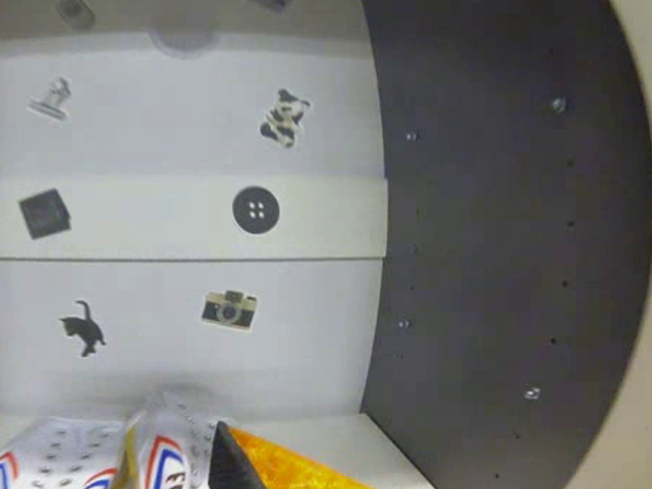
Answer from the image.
- Guess how far point (x=311, y=403) is from the lens. I need it in centimetres.
- 39 centimeters.
- How far away does point (x=464, y=271) sit from the point where this was shot in centimetres?
- 30 centimeters.
- What depth would a depth sensor at the camera report for point (x=179, y=300) in centimetres?
- 35 centimeters.
